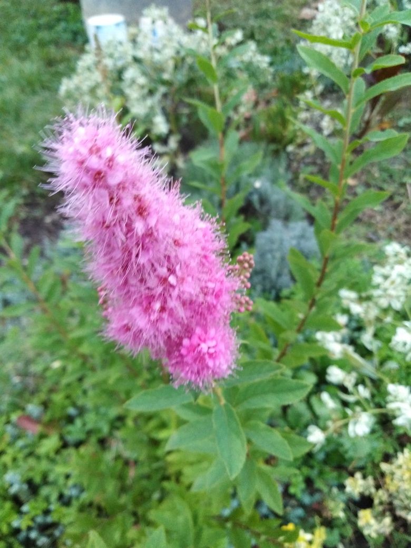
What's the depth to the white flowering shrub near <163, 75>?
223 cm.
